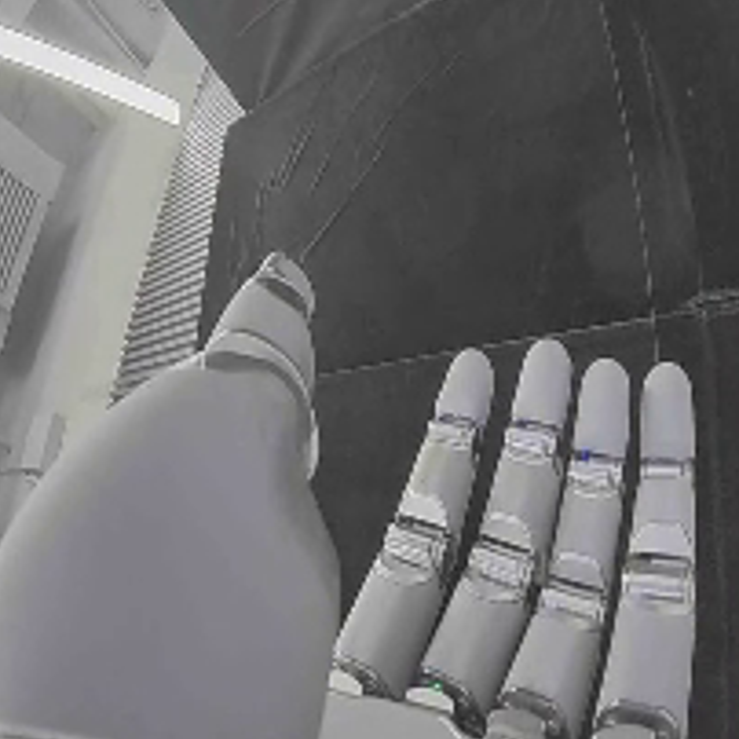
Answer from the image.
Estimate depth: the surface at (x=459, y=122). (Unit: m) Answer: 0.902 m from the camera.
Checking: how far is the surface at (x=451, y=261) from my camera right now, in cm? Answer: Its depth is about 83.5 cm.
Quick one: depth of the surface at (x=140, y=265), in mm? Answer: 1566 mm or so.
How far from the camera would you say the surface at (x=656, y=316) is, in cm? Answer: About 65.1 cm.
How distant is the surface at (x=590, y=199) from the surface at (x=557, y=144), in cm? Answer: They're about 10.4 cm apart.
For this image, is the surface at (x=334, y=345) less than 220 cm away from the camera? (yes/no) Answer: yes
